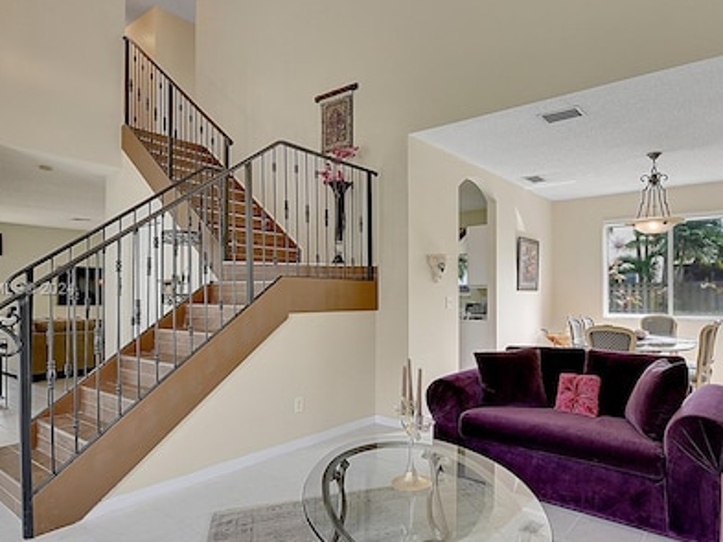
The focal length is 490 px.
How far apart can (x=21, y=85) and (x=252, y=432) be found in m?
4.45

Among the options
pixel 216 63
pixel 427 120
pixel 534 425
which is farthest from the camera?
pixel 216 63

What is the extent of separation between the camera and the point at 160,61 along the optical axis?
8681mm

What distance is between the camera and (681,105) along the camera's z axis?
3.62m

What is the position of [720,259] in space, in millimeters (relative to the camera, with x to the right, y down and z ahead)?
(4854, -152, 6043)

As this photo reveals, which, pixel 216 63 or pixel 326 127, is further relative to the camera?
pixel 216 63

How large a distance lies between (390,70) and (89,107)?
3.56 metres

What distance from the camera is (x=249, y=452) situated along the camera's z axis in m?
3.82

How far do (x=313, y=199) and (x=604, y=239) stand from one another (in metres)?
4.50

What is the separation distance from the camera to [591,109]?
381 cm

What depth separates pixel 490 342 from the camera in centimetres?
633

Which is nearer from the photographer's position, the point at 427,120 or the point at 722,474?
the point at 722,474

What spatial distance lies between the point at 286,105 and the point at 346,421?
3.63 metres

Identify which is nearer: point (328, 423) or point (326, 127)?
point (328, 423)

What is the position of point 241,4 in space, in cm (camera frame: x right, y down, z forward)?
(-142, -330, 653)

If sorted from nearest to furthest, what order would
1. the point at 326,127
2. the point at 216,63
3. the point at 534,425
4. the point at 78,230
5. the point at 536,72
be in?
the point at 534,425
the point at 536,72
the point at 326,127
the point at 216,63
the point at 78,230

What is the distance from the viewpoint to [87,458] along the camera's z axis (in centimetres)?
300

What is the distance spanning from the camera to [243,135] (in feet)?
21.2

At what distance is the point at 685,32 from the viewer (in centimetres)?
304

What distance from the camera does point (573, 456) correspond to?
9.09ft

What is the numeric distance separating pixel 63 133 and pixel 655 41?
19.2ft

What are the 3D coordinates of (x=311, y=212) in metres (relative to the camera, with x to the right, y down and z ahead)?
(-0.51, -0.65, 5.66)

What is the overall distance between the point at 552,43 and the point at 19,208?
8575 mm
